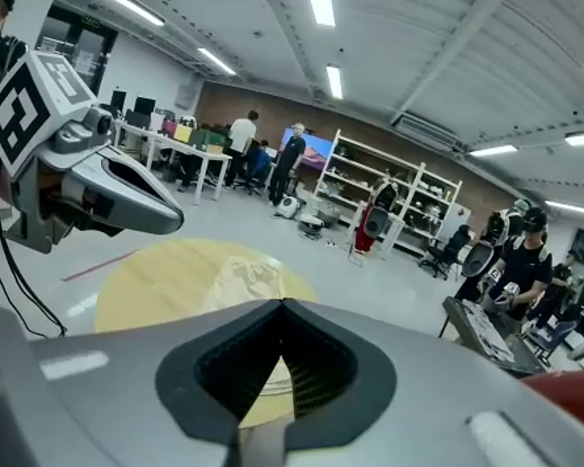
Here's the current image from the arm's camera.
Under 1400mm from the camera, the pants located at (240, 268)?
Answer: Yes.
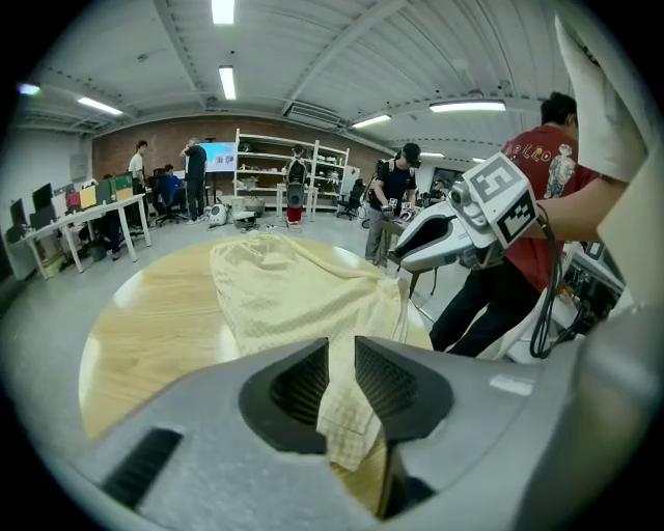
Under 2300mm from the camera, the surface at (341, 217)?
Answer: No.
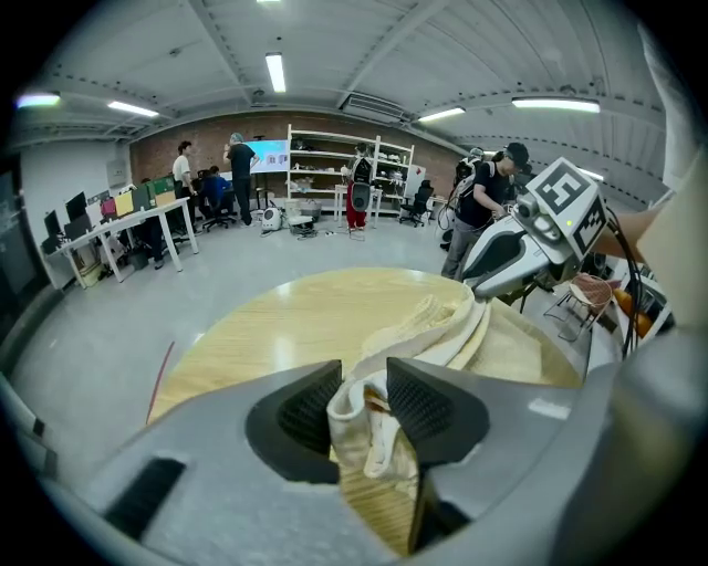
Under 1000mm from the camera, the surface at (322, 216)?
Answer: No.
